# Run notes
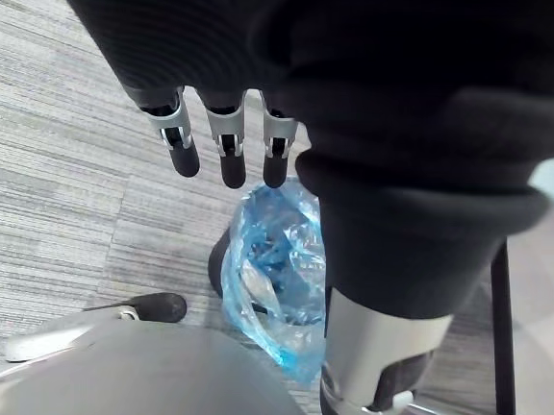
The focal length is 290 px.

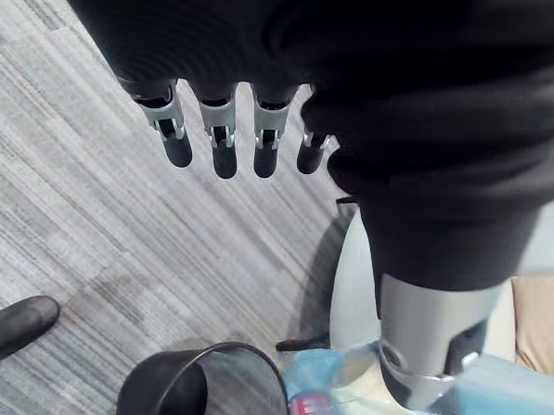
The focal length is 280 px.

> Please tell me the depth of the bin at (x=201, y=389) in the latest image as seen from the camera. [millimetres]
Estimated at 547 mm.
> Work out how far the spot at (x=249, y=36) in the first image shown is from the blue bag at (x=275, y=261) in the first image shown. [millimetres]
Roughly 452 mm in a straight line.
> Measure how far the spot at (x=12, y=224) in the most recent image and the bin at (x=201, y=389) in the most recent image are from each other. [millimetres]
Estimated: 449 mm.
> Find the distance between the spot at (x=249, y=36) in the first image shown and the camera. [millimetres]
Somewhere near 56 mm.
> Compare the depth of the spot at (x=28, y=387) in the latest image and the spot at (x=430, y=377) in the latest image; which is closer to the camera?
Pretty sure it's the spot at (x=430, y=377) in the latest image.
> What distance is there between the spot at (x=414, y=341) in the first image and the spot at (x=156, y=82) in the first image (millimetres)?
Around 100 mm.
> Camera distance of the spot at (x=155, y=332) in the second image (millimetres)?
Maybe 550 mm.
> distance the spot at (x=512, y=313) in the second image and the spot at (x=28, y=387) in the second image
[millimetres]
They're about 1000 mm apart.
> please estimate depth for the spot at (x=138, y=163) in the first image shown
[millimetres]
590 mm.
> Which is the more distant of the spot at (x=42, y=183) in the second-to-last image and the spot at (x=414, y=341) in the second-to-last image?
The spot at (x=42, y=183) in the second-to-last image is the more distant one.
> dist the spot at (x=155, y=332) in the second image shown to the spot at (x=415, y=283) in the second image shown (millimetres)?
593 mm or so.
